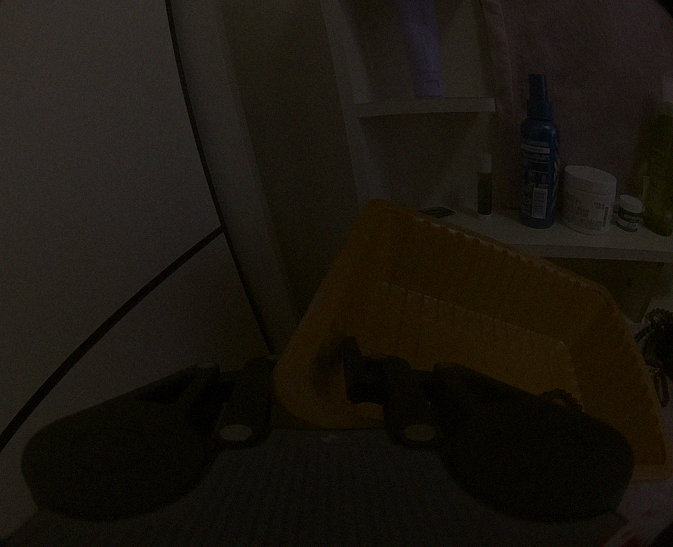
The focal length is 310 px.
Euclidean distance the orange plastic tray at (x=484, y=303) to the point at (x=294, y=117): 297 millimetres
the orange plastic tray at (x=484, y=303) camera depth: 257 millimetres
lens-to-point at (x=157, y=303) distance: 297 millimetres
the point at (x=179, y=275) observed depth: 328 millimetres
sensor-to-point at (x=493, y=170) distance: 308 millimetres
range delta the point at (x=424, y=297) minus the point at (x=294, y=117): -89 millimetres
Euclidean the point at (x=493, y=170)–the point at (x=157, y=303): 388 millimetres
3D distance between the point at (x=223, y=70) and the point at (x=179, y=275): 243 millimetres
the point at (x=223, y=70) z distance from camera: 302 millimetres
